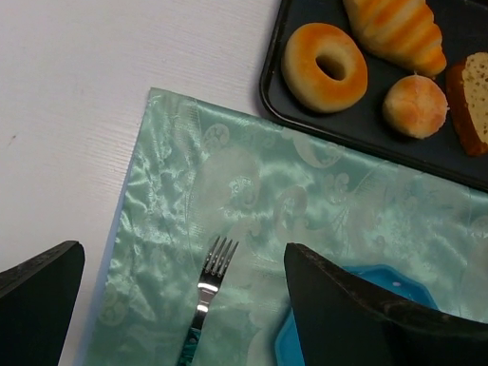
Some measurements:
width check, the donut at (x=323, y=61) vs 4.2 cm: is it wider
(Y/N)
Y.
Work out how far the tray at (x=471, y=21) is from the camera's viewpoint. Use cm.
About 44.5 cm.
